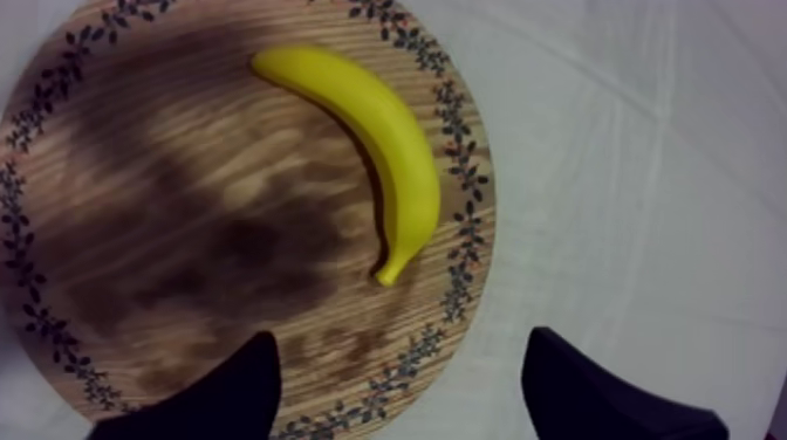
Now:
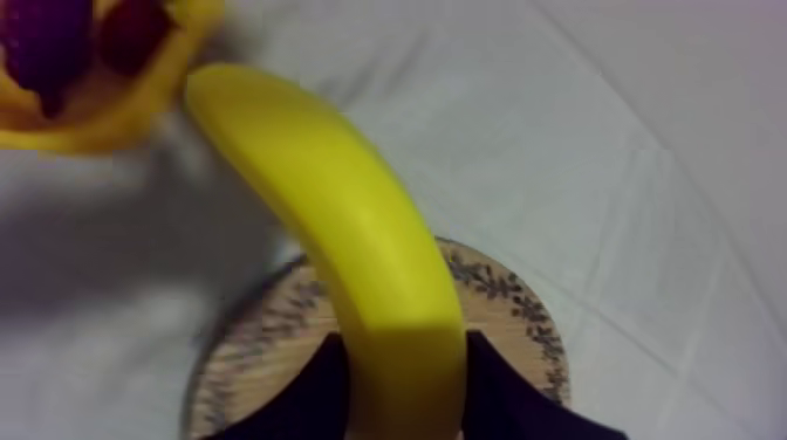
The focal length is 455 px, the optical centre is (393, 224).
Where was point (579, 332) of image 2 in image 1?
[478, 62]
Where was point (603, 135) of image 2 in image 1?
out of view
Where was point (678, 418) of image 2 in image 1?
[670, 189]
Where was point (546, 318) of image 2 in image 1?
[412, 38]
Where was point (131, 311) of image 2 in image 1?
out of view
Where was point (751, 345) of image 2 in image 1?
[744, 110]
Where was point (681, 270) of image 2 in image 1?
out of view
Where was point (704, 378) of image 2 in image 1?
[692, 140]
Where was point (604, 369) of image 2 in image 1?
[536, 112]
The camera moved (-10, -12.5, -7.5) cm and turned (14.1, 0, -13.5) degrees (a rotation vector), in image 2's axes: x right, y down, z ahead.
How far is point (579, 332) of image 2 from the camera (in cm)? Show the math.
In image 1: (478, 62)
Lens distortion: too large to triangulate
Depth ≈ 39.9 cm
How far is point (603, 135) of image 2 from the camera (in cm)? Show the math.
In image 1: out of view, so can't triangulate
Depth ≈ 43.7 cm
